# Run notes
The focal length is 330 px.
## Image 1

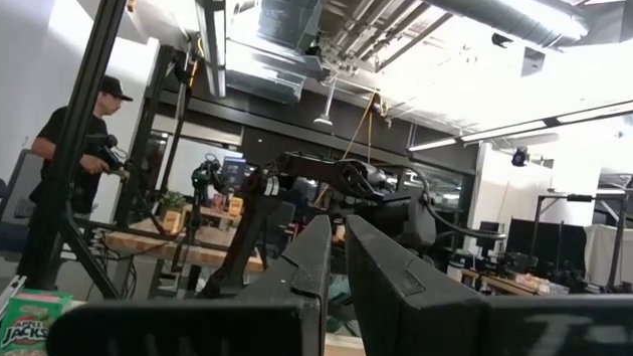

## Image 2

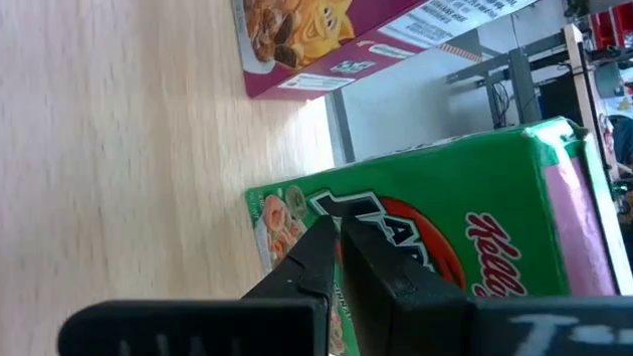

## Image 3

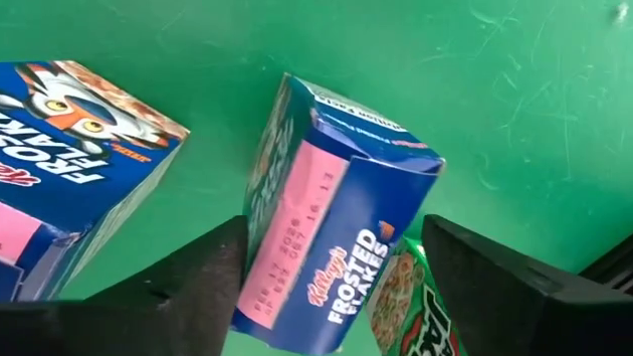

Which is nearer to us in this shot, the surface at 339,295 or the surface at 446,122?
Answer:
The surface at 339,295, it seems.
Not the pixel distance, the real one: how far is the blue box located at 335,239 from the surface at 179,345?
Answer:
Somewhere around 0.04 metres.
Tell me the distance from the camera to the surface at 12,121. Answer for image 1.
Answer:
I'd estimate 2.88 metres.
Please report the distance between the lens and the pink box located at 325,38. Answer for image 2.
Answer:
The pink box located at 325,38 sits about 0.12 metres away.
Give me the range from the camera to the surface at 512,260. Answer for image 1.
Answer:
3.80 metres, roughly.
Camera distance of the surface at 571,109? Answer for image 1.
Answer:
2.90 metres or so.
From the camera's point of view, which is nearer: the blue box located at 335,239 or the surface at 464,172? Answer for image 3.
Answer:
Closer: the blue box located at 335,239
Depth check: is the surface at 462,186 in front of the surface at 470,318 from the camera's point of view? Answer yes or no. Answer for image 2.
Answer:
no
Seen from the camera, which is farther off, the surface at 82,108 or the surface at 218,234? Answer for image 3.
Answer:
The surface at 82,108 is more distant.
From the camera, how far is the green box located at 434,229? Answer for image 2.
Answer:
Approximately 0.09 metres.
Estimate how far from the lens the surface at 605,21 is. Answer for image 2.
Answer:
The depth is 2.73 metres.
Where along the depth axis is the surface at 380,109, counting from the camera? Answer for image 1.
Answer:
Roughly 4.93 metres from the viewpoint.
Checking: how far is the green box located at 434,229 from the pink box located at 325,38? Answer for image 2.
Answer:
That's roughly 0.08 metres.
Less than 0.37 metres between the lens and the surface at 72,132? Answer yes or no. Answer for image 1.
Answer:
no
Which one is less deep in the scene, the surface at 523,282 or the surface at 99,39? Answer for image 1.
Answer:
the surface at 99,39
